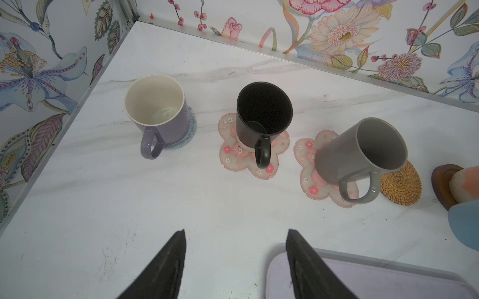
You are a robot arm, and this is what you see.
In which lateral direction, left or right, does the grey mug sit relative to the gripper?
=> right
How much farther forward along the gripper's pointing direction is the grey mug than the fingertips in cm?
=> 14.1 centimeters
